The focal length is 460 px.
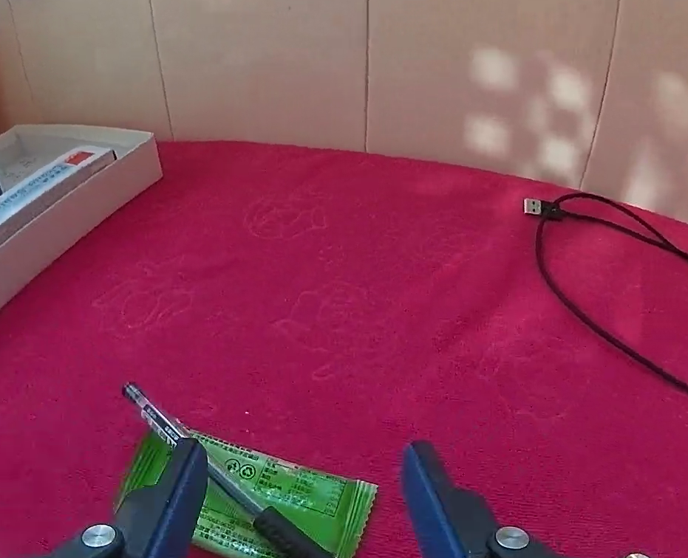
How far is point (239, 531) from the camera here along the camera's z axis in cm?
13.8

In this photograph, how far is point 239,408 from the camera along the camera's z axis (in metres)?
0.192

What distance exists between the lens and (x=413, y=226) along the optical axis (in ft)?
0.998

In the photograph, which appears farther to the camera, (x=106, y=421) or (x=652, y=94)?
(x=652, y=94)

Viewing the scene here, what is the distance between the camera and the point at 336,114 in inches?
15.16

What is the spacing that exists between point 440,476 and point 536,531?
3.56 inches

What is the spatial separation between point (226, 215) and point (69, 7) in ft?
1.026

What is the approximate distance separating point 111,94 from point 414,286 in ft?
1.246

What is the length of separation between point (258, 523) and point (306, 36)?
357mm

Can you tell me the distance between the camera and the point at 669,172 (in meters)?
0.328

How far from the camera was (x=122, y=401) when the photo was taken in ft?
0.632

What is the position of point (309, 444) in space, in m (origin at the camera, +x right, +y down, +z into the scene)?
(-0.014, 0.068, 0.179)

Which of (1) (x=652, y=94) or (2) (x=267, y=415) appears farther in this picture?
(1) (x=652, y=94)

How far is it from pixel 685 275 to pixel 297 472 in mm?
315

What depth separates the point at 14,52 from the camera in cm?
38.2

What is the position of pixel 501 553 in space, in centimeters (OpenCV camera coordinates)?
(3.0, 4.9, 6.8)

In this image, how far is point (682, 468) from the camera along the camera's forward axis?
0.162 m

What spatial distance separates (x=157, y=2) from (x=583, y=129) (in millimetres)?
390

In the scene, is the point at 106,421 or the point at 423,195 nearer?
the point at 106,421

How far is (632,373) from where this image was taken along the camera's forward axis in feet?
0.683

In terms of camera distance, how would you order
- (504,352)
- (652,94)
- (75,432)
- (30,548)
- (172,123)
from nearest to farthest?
(30,548) < (75,432) < (504,352) < (652,94) < (172,123)

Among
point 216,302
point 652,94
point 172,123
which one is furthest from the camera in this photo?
point 172,123

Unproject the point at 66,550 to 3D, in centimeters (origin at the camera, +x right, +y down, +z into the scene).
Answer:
(-4.9, 4.7, 5.9)
